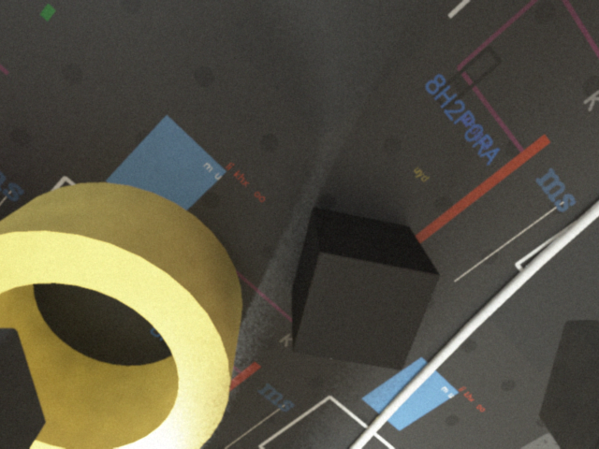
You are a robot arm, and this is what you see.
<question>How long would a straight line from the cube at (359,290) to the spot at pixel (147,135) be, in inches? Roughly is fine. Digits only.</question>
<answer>4</answer>
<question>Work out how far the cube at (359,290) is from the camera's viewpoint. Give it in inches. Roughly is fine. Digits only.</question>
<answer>6</answer>
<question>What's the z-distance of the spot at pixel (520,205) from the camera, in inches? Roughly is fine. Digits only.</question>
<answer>7</answer>
